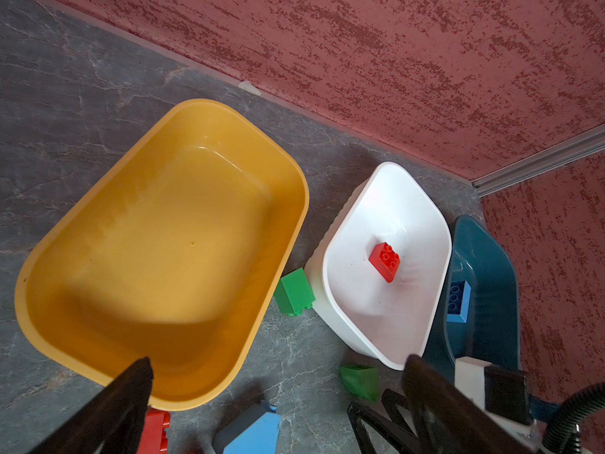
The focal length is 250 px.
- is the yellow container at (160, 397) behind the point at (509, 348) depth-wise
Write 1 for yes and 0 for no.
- 0
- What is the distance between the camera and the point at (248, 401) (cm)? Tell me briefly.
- The point at (248, 401) has a depth from the camera of 25.5 centimetres.
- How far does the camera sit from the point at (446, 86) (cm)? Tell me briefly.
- In camera coordinates, the point at (446, 86) has a depth of 42.1 centimetres.
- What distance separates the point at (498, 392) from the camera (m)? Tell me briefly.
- From the lens, the point at (498, 392) is about 0.210 metres away.
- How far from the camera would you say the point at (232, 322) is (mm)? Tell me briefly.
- From the viewpoint of this photo, the point at (232, 322) is 249 millimetres away.
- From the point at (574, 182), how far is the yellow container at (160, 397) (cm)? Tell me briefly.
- As the crow flies, the point at (574, 182) to the yellow container at (160, 397) is 78.7 centimetres.
